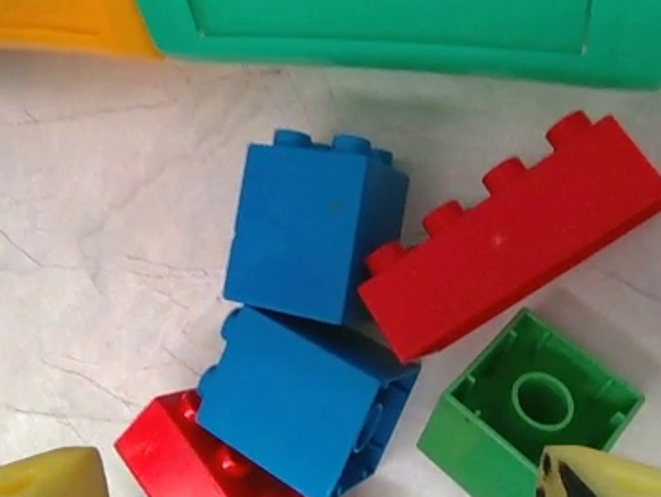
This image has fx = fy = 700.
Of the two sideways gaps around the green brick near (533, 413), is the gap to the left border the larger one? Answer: yes
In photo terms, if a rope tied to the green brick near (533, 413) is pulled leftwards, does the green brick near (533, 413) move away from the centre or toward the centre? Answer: toward the centre
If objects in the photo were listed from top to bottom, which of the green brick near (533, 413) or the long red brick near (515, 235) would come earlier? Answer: the long red brick
